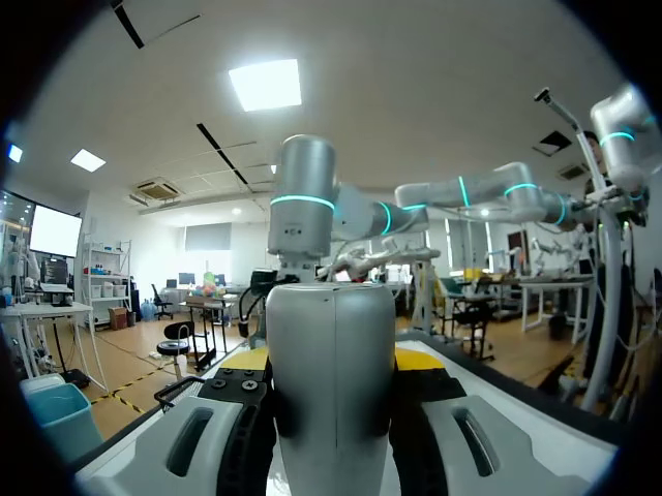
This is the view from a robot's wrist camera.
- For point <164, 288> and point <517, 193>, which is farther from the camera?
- Point <164, 288>
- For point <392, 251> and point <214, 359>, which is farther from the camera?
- Point <214, 359>
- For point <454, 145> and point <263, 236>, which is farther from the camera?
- Point <263, 236>
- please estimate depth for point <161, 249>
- 13.9 feet
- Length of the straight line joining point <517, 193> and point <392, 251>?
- 3.8 feet
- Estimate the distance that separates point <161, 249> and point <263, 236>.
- 9.1 feet
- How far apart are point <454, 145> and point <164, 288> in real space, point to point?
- 21.5 feet
